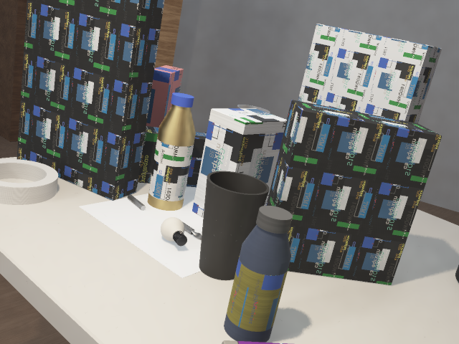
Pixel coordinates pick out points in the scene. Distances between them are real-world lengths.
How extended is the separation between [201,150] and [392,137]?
329 millimetres

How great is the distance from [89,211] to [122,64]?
197 millimetres

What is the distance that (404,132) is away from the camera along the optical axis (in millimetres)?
543

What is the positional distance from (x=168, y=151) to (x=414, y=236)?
1.384 feet

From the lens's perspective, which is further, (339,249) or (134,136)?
(134,136)

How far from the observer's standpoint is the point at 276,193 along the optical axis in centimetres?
58.3

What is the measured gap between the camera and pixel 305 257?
1.921 feet

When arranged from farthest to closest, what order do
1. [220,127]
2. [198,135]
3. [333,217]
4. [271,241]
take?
1. [198,135]
2. [220,127]
3. [333,217]
4. [271,241]

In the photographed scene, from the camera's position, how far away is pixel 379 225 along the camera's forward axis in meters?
0.579

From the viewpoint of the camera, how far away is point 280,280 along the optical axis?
429 millimetres

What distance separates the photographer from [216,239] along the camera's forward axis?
0.523 m

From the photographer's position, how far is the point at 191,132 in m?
0.667

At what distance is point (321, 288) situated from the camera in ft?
1.862

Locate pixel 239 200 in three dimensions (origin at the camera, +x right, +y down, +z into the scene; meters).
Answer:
(0.011, 0.029, 0.501)

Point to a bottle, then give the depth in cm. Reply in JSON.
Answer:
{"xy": [259, 277], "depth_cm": 42.2}

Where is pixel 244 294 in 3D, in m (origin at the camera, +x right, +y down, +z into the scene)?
(0.013, 0.109, 0.432)

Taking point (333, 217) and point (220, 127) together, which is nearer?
point (333, 217)

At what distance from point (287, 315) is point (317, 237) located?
0.114 m
